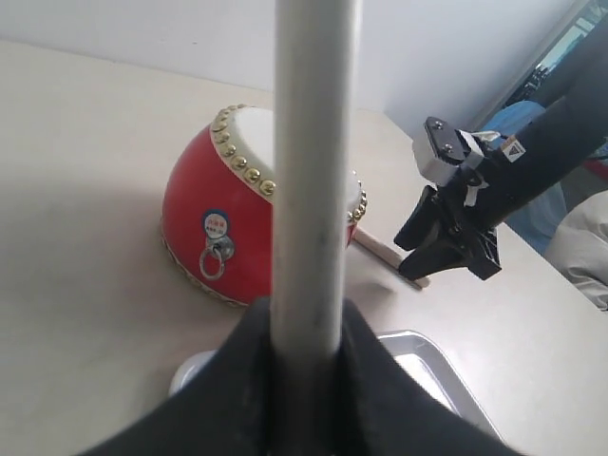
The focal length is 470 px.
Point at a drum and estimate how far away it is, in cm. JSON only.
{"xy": [228, 228], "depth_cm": 28.5}
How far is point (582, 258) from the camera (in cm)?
101.7
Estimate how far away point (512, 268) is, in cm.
71.9
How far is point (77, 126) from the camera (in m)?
0.394
